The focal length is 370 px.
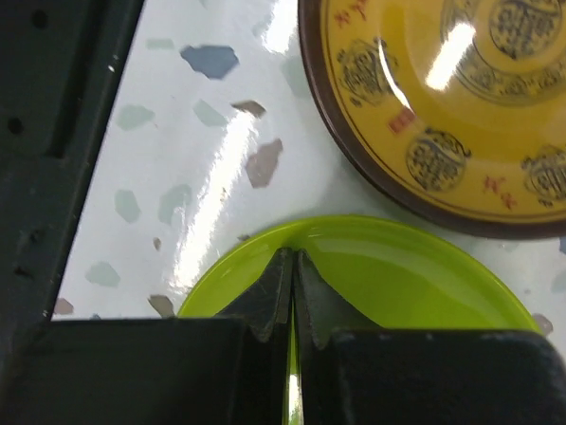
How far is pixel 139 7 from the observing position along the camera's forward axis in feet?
0.46

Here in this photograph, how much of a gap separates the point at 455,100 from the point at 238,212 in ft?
0.30

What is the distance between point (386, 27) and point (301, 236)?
81 mm

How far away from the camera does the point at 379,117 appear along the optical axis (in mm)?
130

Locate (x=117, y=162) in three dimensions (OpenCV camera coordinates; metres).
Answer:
(-0.068, -0.020, 0.154)

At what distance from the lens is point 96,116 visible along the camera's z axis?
150 millimetres

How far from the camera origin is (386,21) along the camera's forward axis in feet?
0.41

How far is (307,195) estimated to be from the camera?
0.15 m

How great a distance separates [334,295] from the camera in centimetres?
9.6

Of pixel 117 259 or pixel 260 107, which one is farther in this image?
pixel 117 259

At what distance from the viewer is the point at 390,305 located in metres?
0.15

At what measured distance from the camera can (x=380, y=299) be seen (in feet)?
0.49

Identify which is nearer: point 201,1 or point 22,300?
point 201,1

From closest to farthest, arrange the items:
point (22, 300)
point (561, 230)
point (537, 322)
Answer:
point (561, 230) < point (537, 322) < point (22, 300)

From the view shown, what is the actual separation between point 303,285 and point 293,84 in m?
0.08

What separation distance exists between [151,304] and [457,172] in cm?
13.9

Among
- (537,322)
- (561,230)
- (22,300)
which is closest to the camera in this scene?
(561,230)

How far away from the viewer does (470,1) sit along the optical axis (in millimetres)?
122

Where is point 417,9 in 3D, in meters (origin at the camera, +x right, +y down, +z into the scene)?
(0.046, -0.069, 0.124)

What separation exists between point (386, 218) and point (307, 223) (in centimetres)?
3.1

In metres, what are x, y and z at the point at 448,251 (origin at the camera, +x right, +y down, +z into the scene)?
(0.063, 0.015, 0.139)

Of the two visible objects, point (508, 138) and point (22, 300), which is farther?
point (22, 300)

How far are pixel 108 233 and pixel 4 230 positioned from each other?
0.154ft
